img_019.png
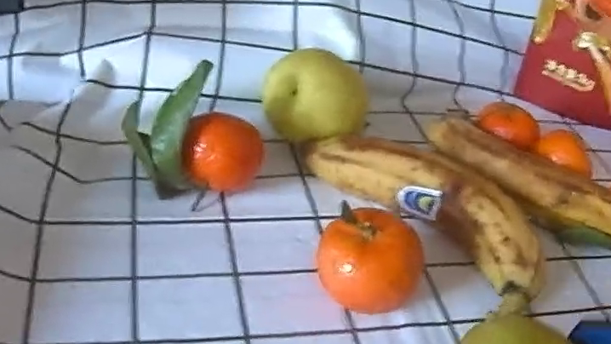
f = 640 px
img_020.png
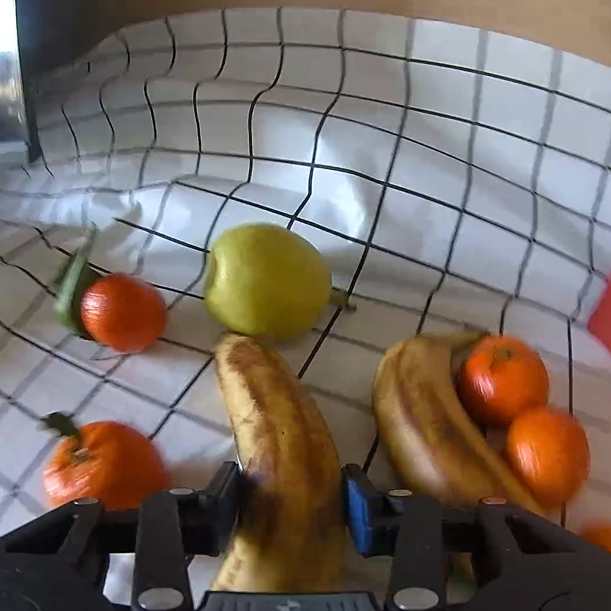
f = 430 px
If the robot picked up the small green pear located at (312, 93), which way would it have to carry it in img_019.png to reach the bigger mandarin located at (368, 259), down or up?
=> down
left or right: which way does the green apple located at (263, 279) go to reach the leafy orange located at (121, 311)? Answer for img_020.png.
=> left
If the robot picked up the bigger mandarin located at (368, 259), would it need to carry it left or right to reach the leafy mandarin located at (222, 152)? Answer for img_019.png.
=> left
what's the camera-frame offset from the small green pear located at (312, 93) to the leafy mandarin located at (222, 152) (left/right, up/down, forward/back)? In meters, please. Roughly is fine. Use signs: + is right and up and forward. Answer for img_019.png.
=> (-0.05, -0.04, -0.03)
